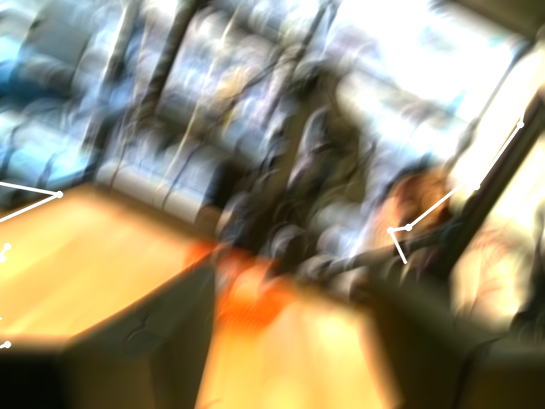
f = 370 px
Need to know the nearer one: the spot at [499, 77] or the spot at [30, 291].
the spot at [30, 291]

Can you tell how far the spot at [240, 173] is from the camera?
1.15 m

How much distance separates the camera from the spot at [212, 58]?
3.17 m

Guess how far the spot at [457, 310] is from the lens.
0.07 m

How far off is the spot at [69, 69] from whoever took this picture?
2.66 m

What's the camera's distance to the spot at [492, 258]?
1.43 m

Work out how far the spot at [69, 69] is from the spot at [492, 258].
2.91 m

